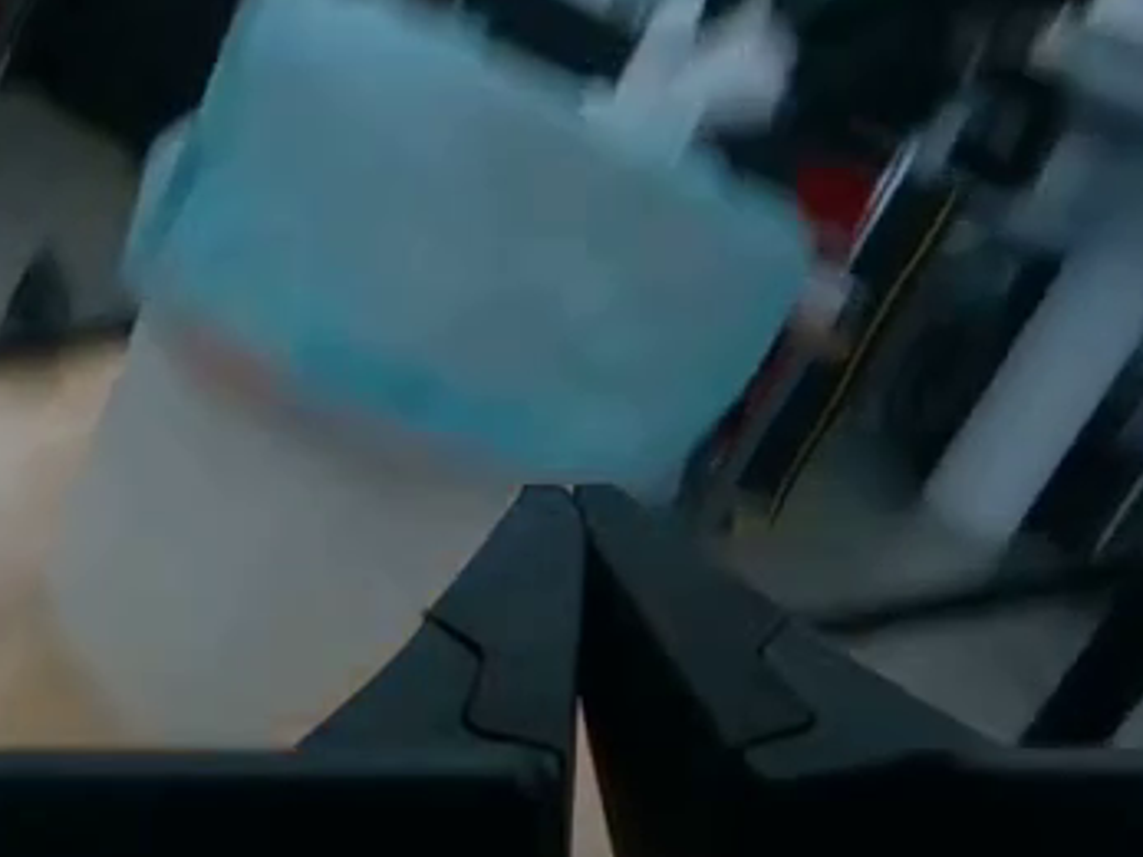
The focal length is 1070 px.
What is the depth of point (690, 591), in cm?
8.0
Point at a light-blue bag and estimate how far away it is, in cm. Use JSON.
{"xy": [505, 285], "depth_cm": 35.3}
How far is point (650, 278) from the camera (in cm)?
36.2
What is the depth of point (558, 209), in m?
0.345
